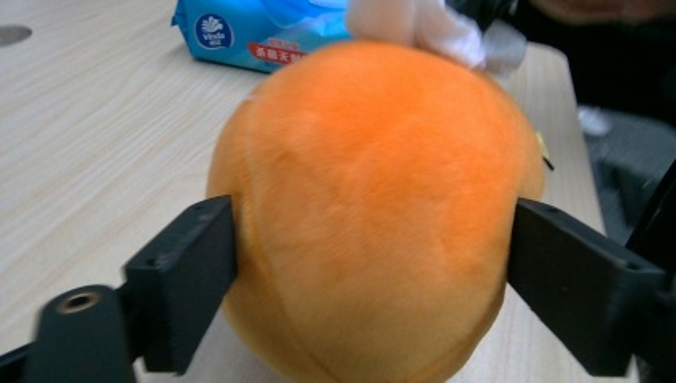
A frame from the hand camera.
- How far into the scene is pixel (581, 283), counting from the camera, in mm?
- 70 mm
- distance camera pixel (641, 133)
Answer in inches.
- 56.2 in
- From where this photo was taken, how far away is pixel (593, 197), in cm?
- 23.0 cm
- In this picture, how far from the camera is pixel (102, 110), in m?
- 0.254 m
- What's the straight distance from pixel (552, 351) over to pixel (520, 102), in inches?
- 8.7 in
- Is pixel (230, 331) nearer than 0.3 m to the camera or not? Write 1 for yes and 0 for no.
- 1
